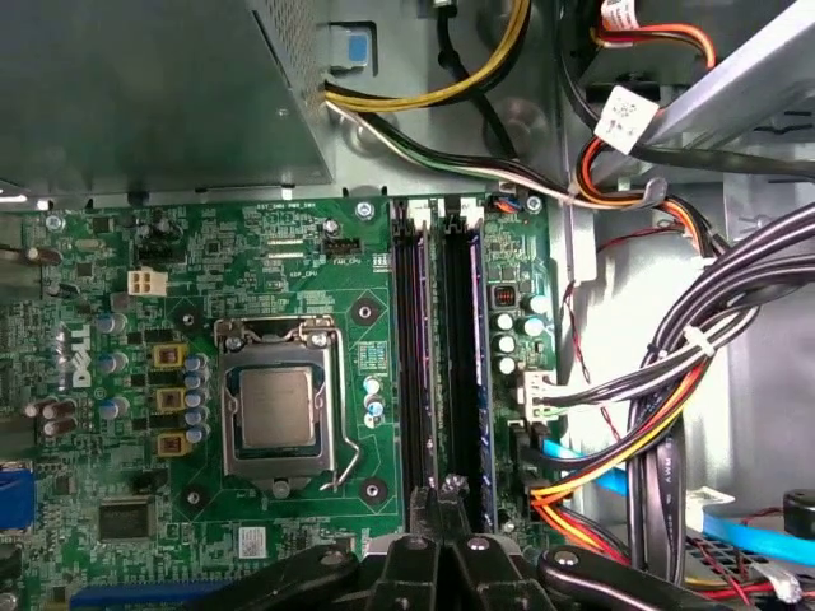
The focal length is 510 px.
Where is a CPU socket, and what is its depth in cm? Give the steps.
Pixel: (282, 365)
Opposite edges: (277, 317), (289, 491)
Size in pixels = sqrt((289 - 277)**2 + (491 - 317)**2) = 174 px
Real size ~ 7.2 cm
Depth = focal length * real size / size in pixels = 510 * 7.2 / 174 = 21.1 cm
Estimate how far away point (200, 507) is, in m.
0.211
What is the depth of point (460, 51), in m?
0.231
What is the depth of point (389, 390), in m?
0.214
